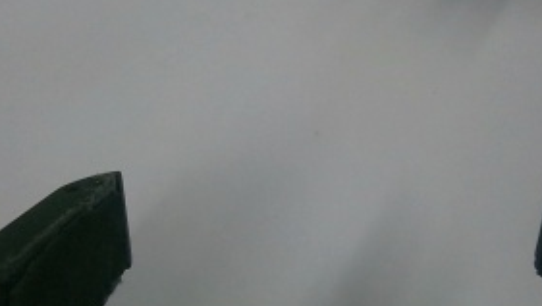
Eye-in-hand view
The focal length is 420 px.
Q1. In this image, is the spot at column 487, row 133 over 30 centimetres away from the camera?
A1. No.

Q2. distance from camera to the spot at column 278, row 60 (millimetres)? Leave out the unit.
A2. 247

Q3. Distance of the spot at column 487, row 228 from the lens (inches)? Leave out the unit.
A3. 7.2

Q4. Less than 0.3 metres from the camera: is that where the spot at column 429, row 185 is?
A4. Yes.

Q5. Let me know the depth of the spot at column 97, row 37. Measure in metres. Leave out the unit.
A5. 0.261

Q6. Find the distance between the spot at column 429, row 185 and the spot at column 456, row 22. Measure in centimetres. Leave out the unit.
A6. 13.2

